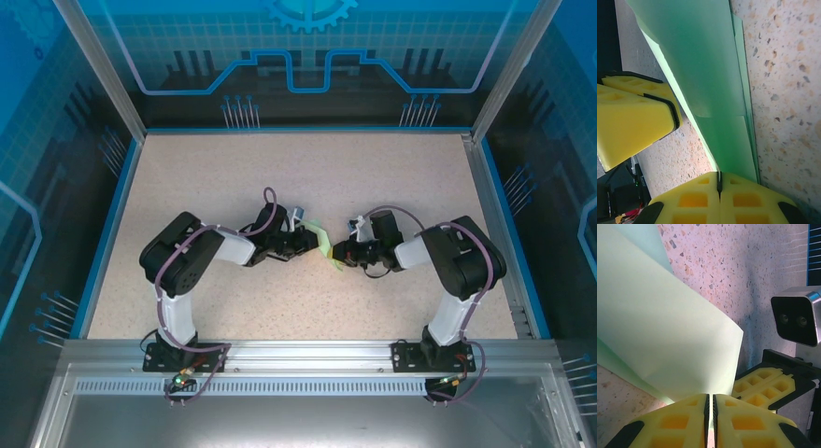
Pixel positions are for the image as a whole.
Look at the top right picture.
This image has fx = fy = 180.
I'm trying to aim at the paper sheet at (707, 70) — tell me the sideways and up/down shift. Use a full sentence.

Relative to where the gripper currently aims, the paper sheet at (707, 70) lies 0.2 in left and 2.1 in up.

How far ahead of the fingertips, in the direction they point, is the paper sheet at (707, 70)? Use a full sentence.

The along-axis distance from the fingertips to the paper sheet at (707, 70) works out to 0.8 in.

